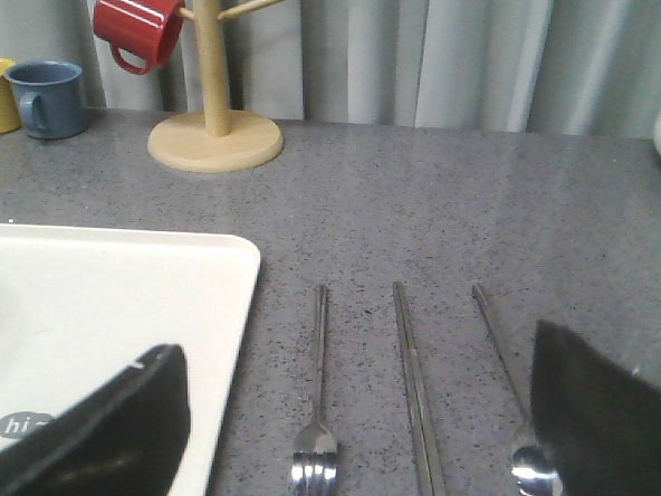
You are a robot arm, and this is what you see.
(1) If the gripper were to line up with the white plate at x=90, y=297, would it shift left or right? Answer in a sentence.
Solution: I'd say left.
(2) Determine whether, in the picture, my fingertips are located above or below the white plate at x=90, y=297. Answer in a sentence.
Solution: In the picture, the fingertips are below the white plate at x=90, y=297.
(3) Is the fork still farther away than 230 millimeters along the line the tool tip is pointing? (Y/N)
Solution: N.
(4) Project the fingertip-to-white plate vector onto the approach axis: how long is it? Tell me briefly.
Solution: 266 millimeters along the approach axis.
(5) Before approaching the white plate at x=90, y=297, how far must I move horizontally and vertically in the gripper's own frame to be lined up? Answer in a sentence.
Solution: It's 199 millimeters left and 119 millimeters down.
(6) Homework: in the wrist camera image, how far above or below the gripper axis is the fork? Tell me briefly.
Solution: Estimate: 158 millimeters down.
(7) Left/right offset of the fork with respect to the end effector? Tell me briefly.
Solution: Should be 26 millimeters left.
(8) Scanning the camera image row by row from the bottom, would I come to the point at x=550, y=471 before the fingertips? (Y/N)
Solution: Y.
